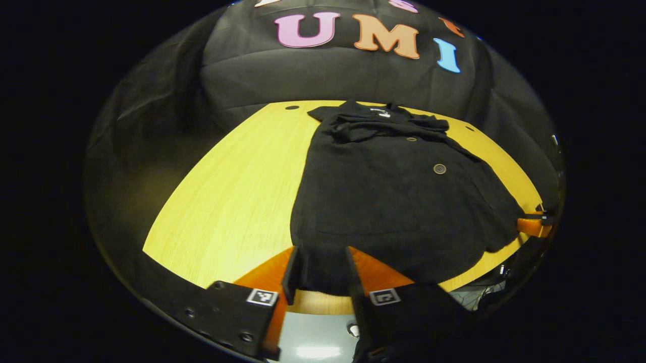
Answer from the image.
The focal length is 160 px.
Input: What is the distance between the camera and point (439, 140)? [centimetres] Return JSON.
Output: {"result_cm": 18.0}
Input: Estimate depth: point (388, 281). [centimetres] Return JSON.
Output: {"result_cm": 6.7}
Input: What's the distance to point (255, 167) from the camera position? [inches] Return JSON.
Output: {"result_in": 6.2}
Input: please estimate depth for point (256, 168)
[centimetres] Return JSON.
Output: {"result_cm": 15.6}
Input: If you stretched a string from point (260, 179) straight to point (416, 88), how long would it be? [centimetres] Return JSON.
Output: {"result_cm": 65.0}
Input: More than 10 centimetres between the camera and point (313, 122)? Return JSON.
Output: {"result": true}
